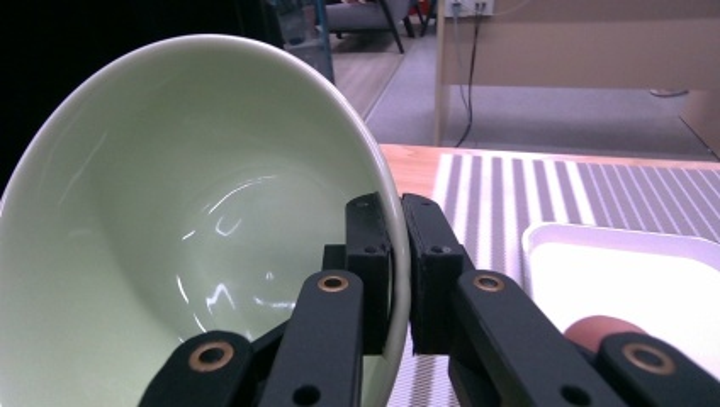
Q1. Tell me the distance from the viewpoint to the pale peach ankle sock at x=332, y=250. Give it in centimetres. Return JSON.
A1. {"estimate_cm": null}

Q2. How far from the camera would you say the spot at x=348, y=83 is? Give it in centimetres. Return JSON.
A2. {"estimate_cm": 255.4}

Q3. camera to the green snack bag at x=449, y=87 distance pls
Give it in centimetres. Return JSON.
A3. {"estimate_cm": null}

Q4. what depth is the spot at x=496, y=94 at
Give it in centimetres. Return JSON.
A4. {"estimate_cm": 219.3}

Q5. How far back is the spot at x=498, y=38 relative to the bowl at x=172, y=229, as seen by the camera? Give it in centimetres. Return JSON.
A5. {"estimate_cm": 120.2}

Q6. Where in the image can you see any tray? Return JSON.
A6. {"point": [630, 273]}

